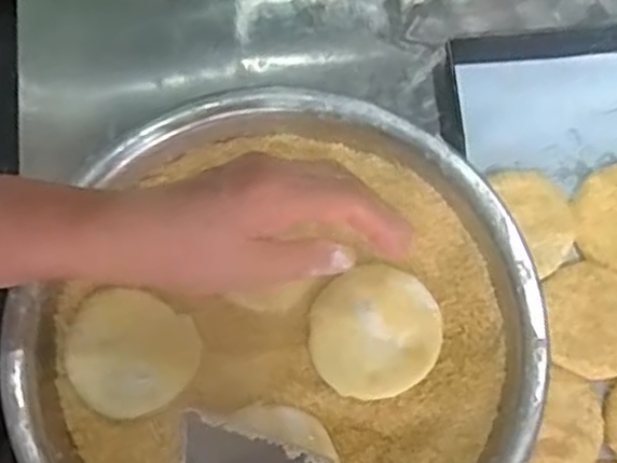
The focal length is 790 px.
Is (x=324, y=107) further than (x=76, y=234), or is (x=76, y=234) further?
(x=324, y=107)

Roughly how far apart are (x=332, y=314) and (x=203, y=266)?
13.4 cm

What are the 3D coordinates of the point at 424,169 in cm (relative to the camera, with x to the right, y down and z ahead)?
(7.7, -4.0, 52.8)

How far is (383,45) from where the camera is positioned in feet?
2.13

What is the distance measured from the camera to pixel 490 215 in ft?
1.65

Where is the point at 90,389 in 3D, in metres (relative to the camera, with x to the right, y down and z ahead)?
(-0.137, 0.099, 0.497)

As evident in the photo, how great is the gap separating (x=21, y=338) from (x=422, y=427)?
256 millimetres

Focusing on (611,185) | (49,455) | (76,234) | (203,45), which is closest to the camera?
(76,234)

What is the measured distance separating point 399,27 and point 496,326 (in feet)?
0.89

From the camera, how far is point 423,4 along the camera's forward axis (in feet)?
2.17

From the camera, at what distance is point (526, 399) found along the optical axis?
0.47 metres

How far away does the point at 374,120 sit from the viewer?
530mm

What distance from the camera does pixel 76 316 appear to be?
0.51 metres

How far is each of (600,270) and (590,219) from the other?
3.9cm

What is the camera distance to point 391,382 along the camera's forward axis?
19.79 inches

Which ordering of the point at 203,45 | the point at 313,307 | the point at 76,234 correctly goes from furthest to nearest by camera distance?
the point at 203,45
the point at 313,307
the point at 76,234

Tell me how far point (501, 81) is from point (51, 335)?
38.6 centimetres

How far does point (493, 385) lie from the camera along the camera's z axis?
49.3 cm

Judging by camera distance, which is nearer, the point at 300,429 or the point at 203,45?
the point at 300,429

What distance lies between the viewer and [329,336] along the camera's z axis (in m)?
0.51

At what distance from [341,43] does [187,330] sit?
10.80 inches

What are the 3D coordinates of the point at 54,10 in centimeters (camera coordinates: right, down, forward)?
(-21.0, -18.1, 68.3)
